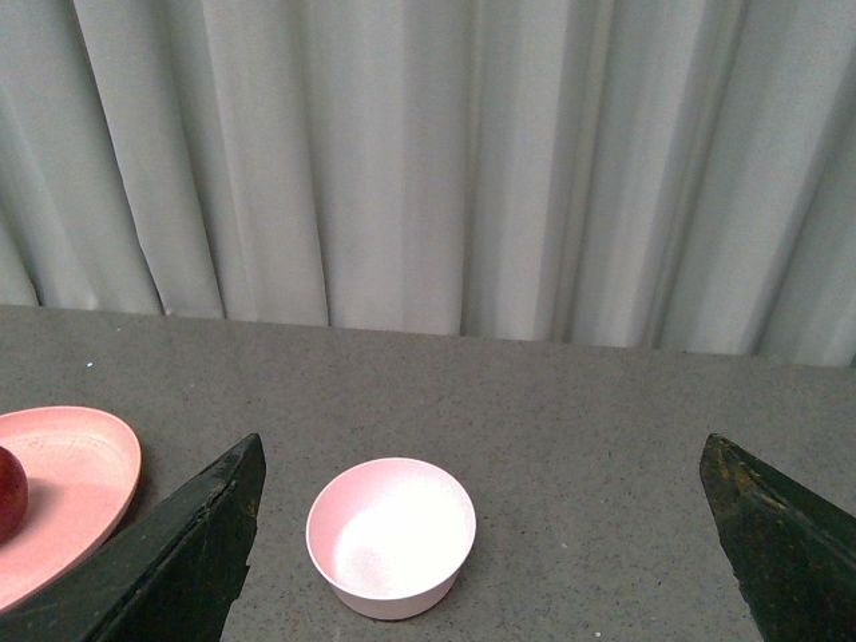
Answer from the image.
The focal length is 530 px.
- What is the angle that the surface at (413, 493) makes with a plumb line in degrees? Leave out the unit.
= 32
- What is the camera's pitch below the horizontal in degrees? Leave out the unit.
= 31
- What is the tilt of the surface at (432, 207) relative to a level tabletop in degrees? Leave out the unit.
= 88
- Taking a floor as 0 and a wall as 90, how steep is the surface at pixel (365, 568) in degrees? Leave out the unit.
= 4
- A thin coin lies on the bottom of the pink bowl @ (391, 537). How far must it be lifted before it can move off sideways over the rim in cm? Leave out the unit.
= 4.3
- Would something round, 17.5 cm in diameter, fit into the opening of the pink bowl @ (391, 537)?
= no
